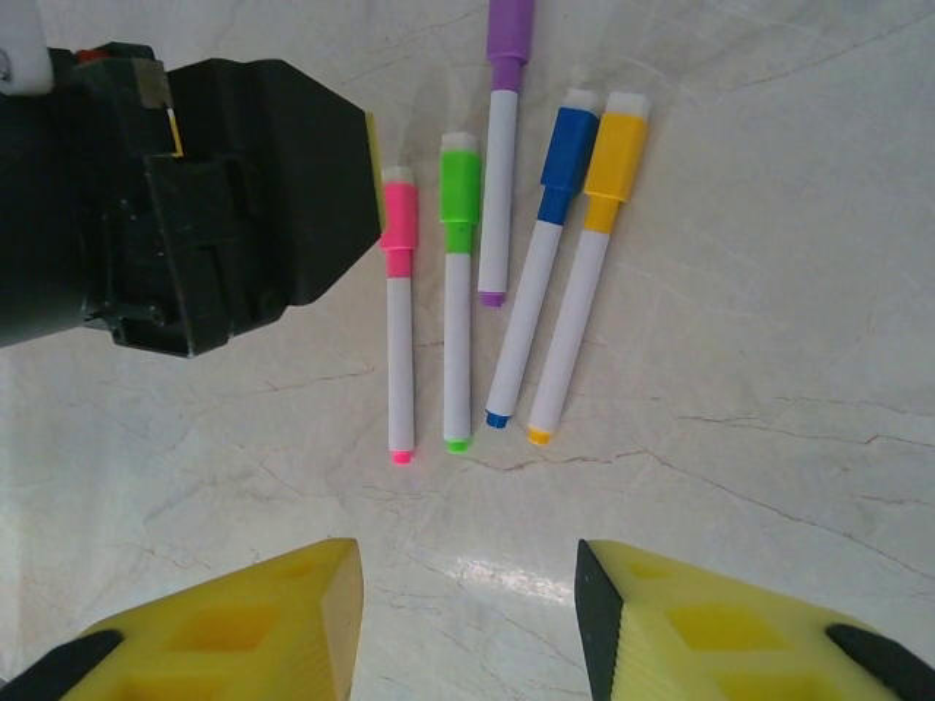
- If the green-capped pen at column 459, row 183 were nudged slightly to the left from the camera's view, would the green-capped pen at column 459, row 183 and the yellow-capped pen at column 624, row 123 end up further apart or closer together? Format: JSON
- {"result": "further apart"}
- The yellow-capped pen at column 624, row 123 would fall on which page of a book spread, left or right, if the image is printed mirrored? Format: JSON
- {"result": "left"}
